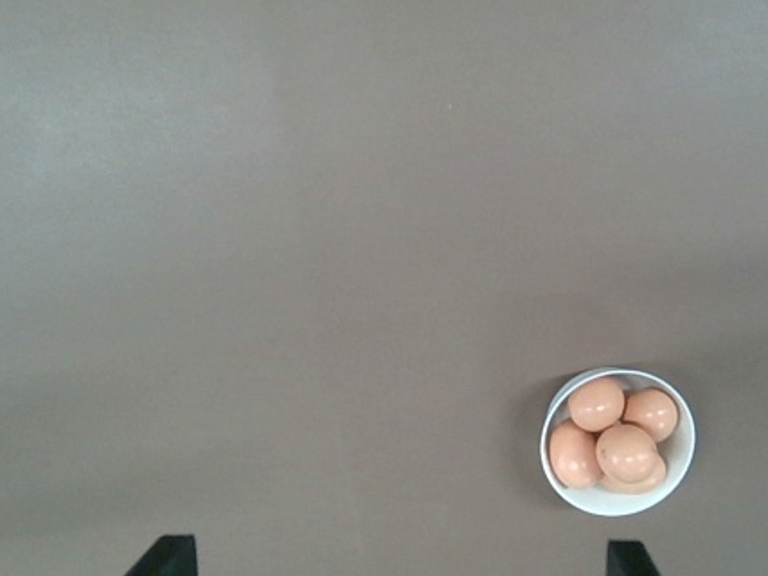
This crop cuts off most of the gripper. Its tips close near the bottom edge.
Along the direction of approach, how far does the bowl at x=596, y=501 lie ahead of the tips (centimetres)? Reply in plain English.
Along the gripper's pointing direction, the bowl lies ahead of the fingertips by 35.5 cm.
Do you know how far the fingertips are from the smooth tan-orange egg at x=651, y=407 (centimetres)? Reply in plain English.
The smooth tan-orange egg at x=651, y=407 sits 39.3 cm from the gripper's fingertips.
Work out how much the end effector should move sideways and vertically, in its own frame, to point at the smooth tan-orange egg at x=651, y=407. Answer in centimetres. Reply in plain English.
The in-plane displacement from the gripper axis to the smooth tan-orange egg at x=651, y=407 amounts to 16.3 cm to the right and 6.1 cm down.
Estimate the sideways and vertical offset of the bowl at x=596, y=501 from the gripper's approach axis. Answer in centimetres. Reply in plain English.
The sideways and vertical offset from the gripper's axis to the bowl at x=596, y=501 is 12.3 cm to the right and 13.6 cm down.
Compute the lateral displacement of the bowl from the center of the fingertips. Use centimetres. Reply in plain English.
Measured left/right from the fingertips, the bowl sits 12.3 cm to the right.
